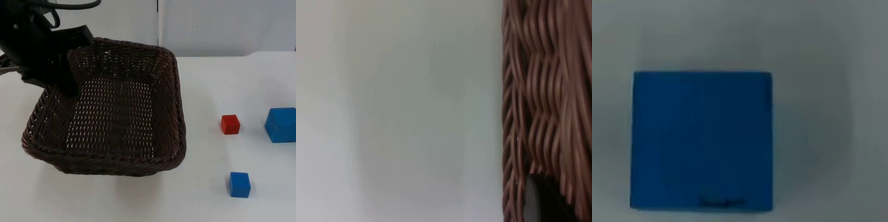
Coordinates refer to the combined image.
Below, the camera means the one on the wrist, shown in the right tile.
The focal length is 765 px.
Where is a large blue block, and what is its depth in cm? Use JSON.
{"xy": [702, 141], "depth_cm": 26.8}
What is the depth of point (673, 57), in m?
0.326
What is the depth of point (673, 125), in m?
0.270
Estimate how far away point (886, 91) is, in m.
0.316
